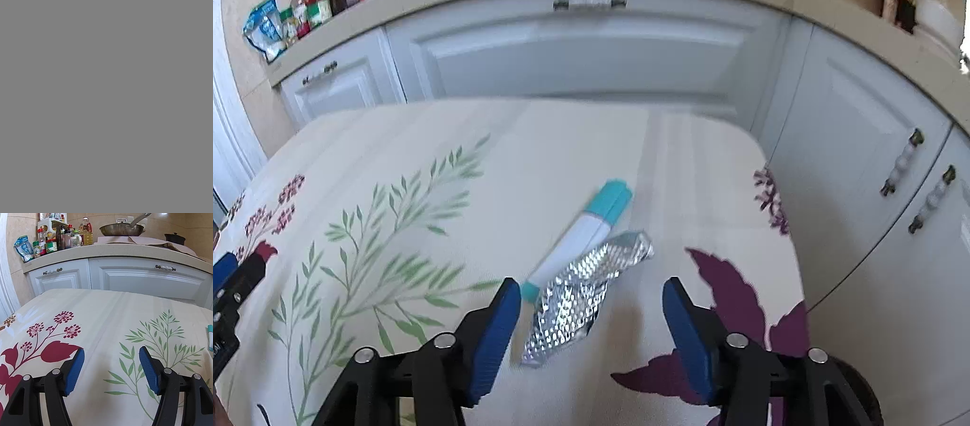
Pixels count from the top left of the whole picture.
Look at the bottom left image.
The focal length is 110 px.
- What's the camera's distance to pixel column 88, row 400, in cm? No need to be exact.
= 11
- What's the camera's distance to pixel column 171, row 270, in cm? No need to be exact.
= 46
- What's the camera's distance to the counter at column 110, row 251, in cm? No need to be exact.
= 43
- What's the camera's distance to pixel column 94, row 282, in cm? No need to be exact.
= 55
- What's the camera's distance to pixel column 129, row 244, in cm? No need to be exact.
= 40
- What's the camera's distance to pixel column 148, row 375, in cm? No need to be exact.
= 8
